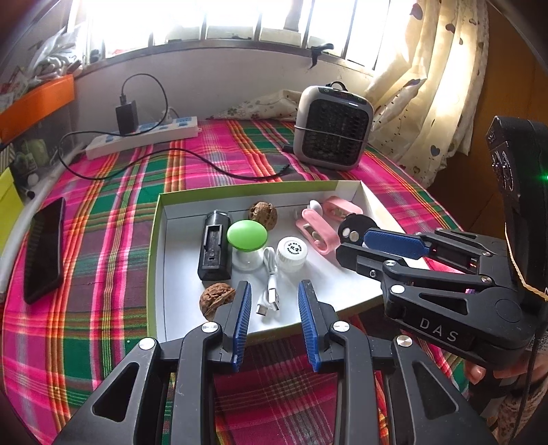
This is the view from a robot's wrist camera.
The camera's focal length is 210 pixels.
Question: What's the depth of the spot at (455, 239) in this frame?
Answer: 121 millimetres

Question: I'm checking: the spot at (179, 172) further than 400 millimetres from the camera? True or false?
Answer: false

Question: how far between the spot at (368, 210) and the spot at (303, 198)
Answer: 84 millimetres

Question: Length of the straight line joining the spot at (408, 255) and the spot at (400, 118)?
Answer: 740 millimetres

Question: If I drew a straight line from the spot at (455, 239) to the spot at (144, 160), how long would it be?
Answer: 423 millimetres

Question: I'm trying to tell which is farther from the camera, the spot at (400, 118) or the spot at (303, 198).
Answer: the spot at (400, 118)

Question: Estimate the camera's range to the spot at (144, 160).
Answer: 295 millimetres

